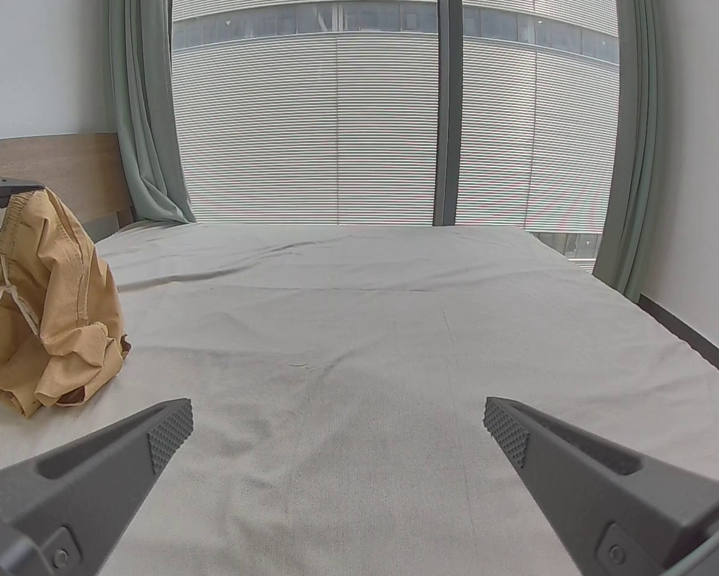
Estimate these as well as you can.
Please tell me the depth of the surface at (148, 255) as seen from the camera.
Somewhere near 98.1 centimeters.
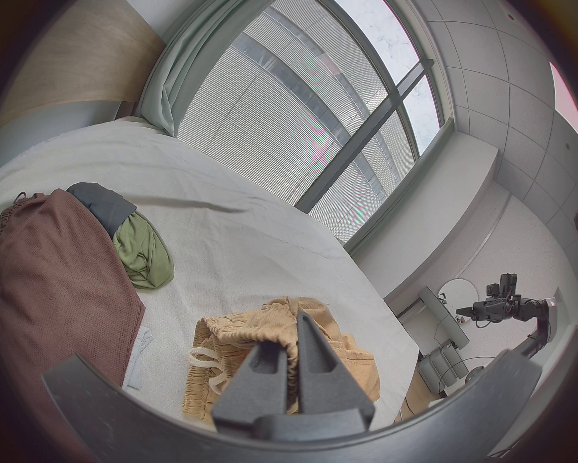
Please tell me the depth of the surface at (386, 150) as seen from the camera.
Somewhere near 145.6 centimeters.
